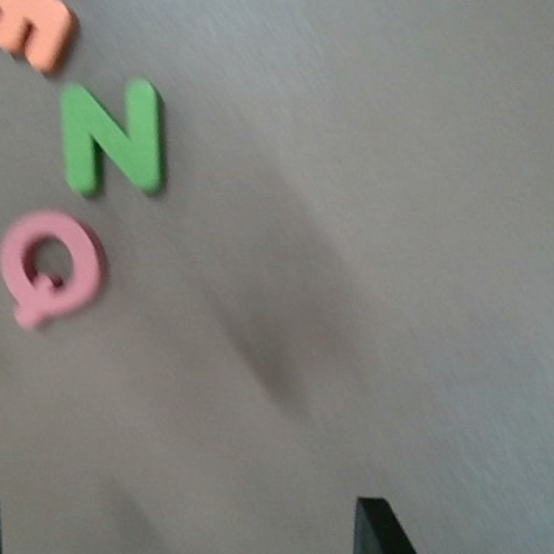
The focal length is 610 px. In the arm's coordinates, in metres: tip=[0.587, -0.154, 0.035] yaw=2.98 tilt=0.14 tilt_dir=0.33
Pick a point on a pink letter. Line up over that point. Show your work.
Pink letter: at (44, 298)
Spot straight below the gripper: (201, 462)
Gap right in the image ≈ -0.049 m
Gap up in the image ≈ 0.057 m
Image right, in the arm's axes = (cos(yaw), sin(yaw)) = (cos(2.98), sin(2.98)) = (-0.987, 0.161)
Image up, in the arm's axes = (-sin(yaw), cos(yaw)) = (-0.161, -0.987)
Move = gap right × image right + gap up × image up = -0.049 × (-0.987, 0.161) + 0.057 × (-0.161, -0.987) = (0.039, -0.064) m
Target = tip + move = (0.587, -0.154) + (0.039, -0.064) = (0.626, -0.218) m
Distance to move = √(0.039² + (-0.064)²) = 0.075 m
Lined up before the move (within 0.02 m)? 0.075 ≥ 0.02, so no
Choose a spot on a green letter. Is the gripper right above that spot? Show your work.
Green letter: at (92, 131)
Spot straight below the gripper: (201, 462)
Gap right in the image ≈ -0.030 m
Gap up in the image ≈ 0.109 m
Image right, in the arm's axes = (cos(yaw), sin(yaw)) = (cos(2.98), sin(2.98)) = (-0.987, 0.161)
Image up, in the arm's axes = (-sin(yaw), cos(yaw)) = (-0.161, -0.987)
Move = gap right × image right + gap up × image up = -0.030 × (-0.987, 0.161) + 0.109 × (-0.161, -0.987) = (0.012, -0.112) m
Target = tip + move = (0.587, -0.154) + (0.012, -0.112) = (0.599, -0.266) m
Distance to move = √(0.012² + (-0.112)²) = 0.113 m
Lined up (within 0.02 m)? 0.113 ≥ 0.02, so no
